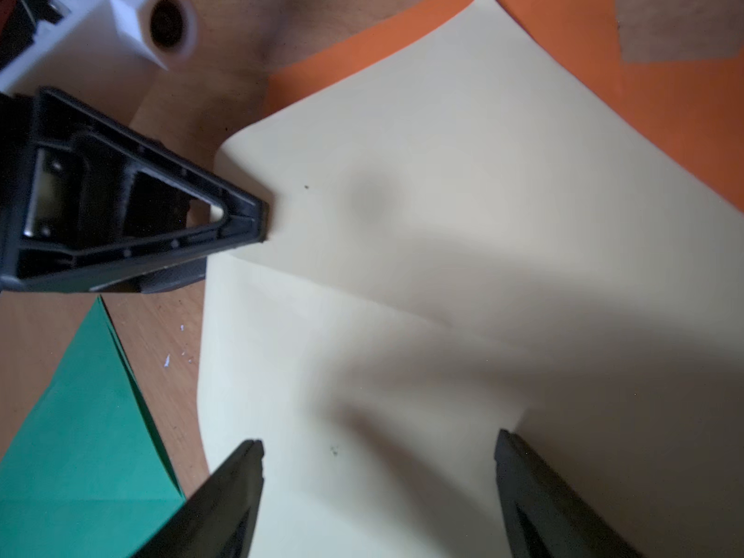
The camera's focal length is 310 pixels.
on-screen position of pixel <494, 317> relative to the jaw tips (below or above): Above
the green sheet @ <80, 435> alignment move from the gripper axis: Left by 0.201 m, down by 0.098 m
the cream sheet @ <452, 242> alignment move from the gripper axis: Right by 0.029 m, up by 0.046 m
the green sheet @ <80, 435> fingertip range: 0.239 m
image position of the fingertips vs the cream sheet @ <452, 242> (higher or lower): Lower
